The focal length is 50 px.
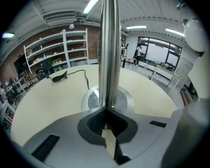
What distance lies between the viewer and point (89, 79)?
0.268 m

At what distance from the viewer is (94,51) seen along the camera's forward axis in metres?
2.743

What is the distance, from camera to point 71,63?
2060mm

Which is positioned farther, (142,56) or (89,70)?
(142,56)

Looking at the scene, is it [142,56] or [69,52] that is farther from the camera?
[142,56]

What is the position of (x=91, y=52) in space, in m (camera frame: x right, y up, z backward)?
(-0.906, 1.859, -2.693)

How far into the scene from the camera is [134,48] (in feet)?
11.527

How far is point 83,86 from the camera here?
0.210 m

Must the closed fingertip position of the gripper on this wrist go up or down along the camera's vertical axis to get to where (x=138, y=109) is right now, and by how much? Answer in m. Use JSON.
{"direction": "down", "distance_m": 0.030}

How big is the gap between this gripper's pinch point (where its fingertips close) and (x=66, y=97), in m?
0.163

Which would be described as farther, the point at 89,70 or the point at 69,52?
the point at 69,52

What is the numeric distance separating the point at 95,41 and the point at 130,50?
3.313 m

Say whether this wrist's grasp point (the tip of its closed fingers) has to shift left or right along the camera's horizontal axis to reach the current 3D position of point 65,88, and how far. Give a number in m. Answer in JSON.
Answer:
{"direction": "left", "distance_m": 0.197}

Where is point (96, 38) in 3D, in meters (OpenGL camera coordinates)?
(-0.571, 2.691, -2.341)

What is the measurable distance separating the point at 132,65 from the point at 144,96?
4327mm

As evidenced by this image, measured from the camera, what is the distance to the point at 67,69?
39.3 cm

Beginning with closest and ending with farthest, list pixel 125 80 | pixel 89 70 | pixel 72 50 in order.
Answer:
pixel 125 80
pixel 89 70
pixel 72 50

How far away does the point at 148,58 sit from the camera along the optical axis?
9.697 ft

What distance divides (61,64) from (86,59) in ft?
4.559

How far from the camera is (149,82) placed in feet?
0.856

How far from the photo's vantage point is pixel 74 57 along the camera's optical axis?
89.40 inches

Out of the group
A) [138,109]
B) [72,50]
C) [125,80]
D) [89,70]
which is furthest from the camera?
[72,50]

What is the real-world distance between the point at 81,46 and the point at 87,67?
2.755 metres

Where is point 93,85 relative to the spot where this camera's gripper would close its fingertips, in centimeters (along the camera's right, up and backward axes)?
(-6.3, 4.4, -11.6)

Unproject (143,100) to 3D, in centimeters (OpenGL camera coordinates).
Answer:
(14.2, -6.6, -15.5)

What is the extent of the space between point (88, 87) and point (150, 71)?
4.555 meters

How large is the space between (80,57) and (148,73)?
428.4 cm
